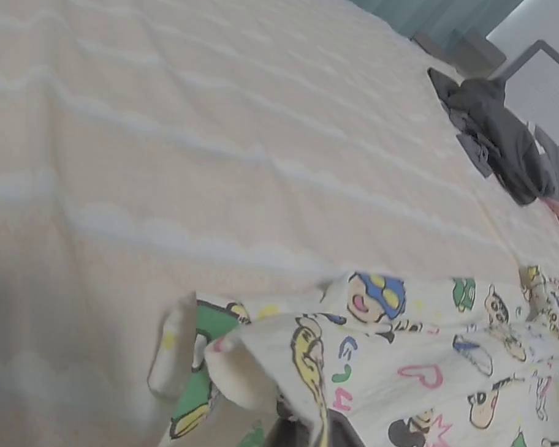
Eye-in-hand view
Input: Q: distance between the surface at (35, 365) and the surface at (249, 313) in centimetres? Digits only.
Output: 9.0
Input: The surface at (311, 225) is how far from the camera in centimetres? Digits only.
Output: 20.6
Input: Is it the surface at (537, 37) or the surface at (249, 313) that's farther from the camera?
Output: surface at (537, 37)
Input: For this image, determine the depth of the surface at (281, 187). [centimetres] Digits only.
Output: 21.3
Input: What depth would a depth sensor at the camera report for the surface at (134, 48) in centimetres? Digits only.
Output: 22.7
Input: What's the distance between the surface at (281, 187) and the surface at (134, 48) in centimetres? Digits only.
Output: 16.6
